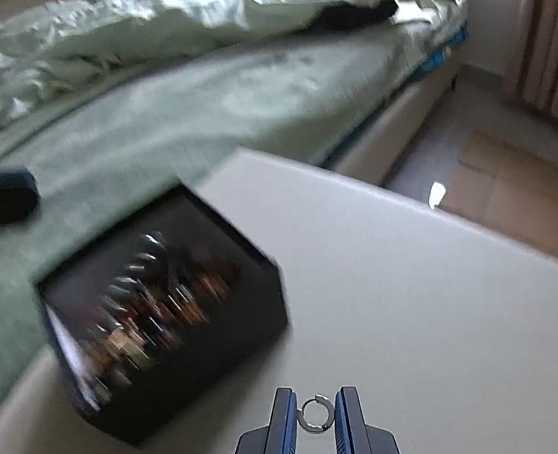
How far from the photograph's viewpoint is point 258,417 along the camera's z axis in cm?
17.5

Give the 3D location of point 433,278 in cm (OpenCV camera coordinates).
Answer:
(9.7, 3.0, 22.1)

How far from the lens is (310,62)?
0.53 meters

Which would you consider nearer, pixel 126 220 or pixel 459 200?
pixel 126 220

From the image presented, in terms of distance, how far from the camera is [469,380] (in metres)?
0.17

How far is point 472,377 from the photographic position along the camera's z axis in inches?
6.72

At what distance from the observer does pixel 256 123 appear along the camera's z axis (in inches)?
16.13

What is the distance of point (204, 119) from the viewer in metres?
0.42

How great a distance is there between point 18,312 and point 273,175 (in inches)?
9.71

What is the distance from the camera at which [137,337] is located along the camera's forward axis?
0.572ft

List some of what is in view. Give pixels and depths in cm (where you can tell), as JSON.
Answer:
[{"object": "box", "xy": [247, 307], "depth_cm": 17.2}, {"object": "small silver ring", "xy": [316, 414]}]

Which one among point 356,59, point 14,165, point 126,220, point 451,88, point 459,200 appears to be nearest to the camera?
point 126,220

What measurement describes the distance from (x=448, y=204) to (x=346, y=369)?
0.83 meters

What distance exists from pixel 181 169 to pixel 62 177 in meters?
0.16

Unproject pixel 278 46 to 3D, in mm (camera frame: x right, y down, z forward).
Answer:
(-8, -316, 595)

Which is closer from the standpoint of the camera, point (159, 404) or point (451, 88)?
point (159, 404)

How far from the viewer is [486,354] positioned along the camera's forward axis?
0.586ft

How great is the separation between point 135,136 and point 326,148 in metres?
0.26
